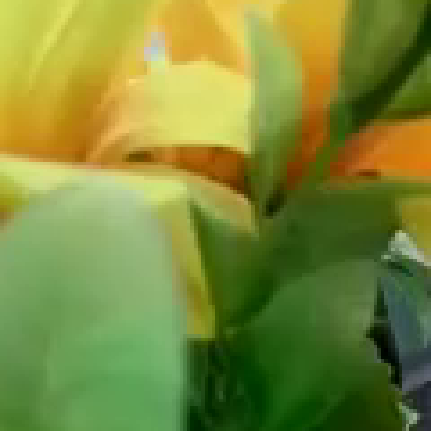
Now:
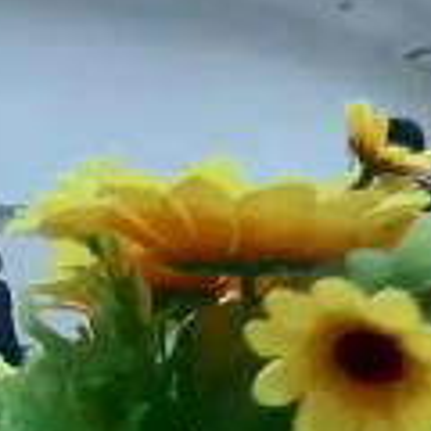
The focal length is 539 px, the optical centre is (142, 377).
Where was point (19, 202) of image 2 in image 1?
out of view
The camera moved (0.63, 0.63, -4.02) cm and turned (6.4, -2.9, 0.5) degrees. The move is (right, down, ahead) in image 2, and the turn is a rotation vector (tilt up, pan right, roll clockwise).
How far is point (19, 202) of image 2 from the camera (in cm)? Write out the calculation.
Match in image 1: out of view, so can't triangulate
Depth by eye ~ 304.2 cm
